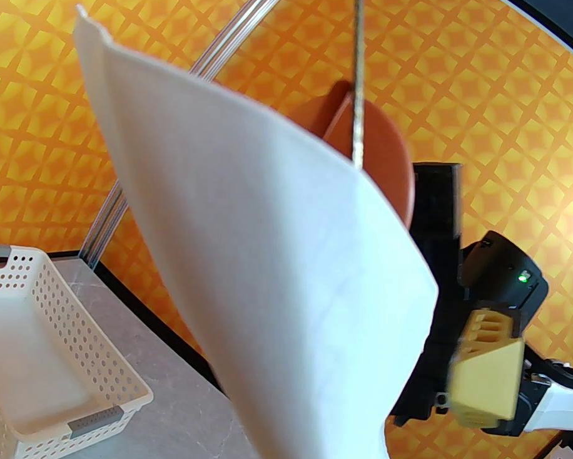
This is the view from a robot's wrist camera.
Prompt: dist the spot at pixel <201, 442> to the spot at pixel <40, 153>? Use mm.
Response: 499 mm.

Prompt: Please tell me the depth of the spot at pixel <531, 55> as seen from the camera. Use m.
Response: 0.639 m.

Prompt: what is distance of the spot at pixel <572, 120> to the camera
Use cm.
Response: 61.9 cm.

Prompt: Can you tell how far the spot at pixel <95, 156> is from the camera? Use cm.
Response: 68.5 cm.

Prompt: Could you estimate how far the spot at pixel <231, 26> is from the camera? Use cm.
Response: 73.6 cm.

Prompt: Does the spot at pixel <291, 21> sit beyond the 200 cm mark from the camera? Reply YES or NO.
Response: NO.

